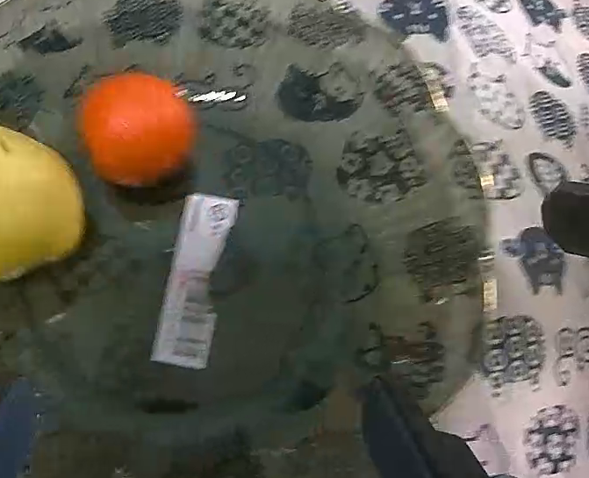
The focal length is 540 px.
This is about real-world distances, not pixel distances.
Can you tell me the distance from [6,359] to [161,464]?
7.7 cm

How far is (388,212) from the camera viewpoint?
0.786 feet

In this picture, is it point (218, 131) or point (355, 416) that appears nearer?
point (355, 416)

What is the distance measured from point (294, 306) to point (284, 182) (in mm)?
57

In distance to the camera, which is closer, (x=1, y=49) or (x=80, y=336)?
(x=80, y=336)

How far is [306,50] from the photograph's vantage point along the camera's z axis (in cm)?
24.5

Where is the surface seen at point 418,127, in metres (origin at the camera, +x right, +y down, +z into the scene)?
(0.058, -0.051, 0.243)

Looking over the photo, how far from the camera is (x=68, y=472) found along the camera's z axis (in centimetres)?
17.7

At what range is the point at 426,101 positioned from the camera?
0.755ft

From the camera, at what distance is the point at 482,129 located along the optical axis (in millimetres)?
253

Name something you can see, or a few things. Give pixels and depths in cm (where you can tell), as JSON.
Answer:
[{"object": "orange", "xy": [137, 128], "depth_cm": 19.3}, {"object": "green glass plate", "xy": [375, 135]}, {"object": "barcode sticker", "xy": [194, 289], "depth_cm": 21.9}]

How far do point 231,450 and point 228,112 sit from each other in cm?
15.3

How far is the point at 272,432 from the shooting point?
0.666 ft

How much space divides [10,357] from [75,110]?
121mm

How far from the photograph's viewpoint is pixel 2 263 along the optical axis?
17.2 cm

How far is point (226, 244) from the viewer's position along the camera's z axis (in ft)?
0.750

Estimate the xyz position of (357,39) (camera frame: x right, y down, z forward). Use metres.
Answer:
(0.030, -0.086, 0.222)

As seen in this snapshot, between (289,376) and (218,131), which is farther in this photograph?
(218,131)
